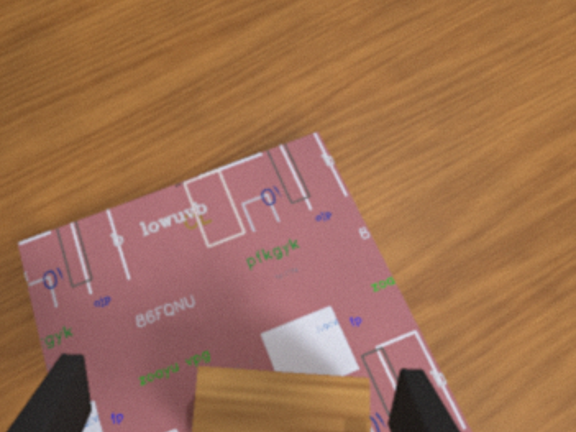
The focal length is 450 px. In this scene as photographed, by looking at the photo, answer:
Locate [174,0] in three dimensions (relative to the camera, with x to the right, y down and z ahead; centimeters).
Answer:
(-7.0, -13.2, 27.5)

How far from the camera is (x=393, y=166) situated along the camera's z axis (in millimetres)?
242

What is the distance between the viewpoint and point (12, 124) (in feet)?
0.789

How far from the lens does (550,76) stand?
0.872 feet

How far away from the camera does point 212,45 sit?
265 millimetres

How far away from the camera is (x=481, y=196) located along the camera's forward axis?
23.8 centimetres

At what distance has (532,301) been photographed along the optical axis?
0.220m

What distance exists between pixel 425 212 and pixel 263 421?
13.6 centimetres

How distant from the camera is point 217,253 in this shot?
206mm

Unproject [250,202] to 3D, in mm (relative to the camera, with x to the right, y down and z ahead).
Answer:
(-19, -6, 216)

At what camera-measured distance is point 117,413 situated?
0.588ft
